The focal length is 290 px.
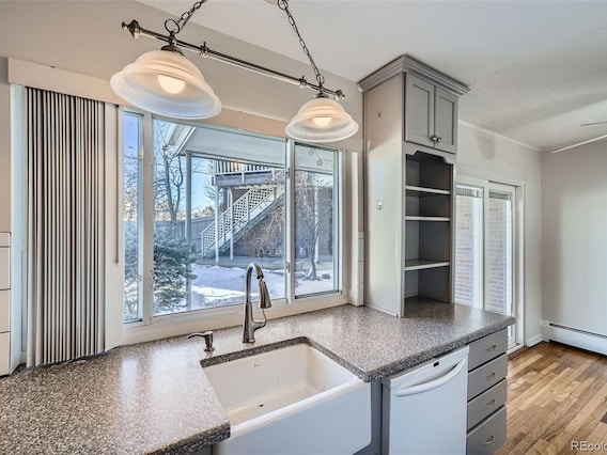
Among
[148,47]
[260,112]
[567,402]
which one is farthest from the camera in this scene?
[567,402]

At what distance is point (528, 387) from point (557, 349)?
1240 mm

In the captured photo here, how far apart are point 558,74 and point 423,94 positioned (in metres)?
0.91

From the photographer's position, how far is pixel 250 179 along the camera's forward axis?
1799 millimetres

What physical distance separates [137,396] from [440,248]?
2073 mm

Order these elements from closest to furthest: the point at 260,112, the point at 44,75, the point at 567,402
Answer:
the point at 44,75 < the point at 260,112 < the point at 567,402

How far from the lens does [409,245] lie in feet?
7.73

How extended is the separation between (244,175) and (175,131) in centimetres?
44

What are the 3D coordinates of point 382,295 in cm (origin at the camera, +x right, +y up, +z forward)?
(53, -46, 198)

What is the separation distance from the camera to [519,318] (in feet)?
11.5

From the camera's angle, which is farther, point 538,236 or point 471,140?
point 538,236

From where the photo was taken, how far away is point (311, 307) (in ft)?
6.48

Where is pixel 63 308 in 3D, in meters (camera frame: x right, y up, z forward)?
(-1.00, -0.33, 1.19)

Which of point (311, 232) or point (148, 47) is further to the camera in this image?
point (311, 232)

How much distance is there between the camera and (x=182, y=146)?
157 cm

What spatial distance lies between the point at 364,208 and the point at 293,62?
1.07 metres

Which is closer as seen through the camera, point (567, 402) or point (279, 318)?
point (279, 318)

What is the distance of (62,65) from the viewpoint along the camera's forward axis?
1197mm

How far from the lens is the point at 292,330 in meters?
1.63

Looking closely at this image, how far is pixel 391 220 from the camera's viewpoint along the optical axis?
1.90 metres

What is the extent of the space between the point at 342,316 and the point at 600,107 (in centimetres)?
276

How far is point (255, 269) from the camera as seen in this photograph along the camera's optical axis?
4.71 ft

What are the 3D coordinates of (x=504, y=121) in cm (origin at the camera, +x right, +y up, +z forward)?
(188, 99, 275)
